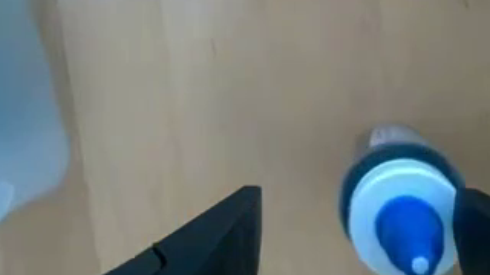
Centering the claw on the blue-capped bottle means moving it 1.1cm to the right and 0.5cm up.
